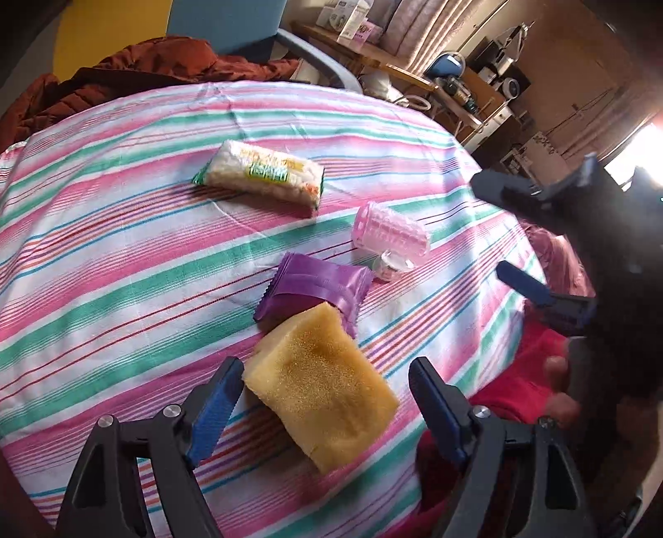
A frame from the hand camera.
### How far is the snack packet located at (260, 176) from me, looking through this camera? Roughly is fine.
From where the picture was taken, the snack packet located at (260, 176) is about 18 cm away.

### Compare the depth of the yellow sponge located at (320, 388) and the striped tablecloth located at (124, 231); which is closer to the camera?
The yellow sponge located at (320, 388) and the striped tablecloth located at (124, 231) differ in depth, and the closer of them is the yellow sponge.

### Which is farther from the spot the photo was taken from, the surface at (263, 167) or the purple packet located at (315, 287)?
Of the surface at (263, 167) and the purple packet located at (315, 287), the more distant from the viewpoint is the surface at (263, 167).

### the depth at the surface at (154, 174)? Roughly is fine.
In this image, the depth of the surface at (154, 174) is roughly 17 cm.

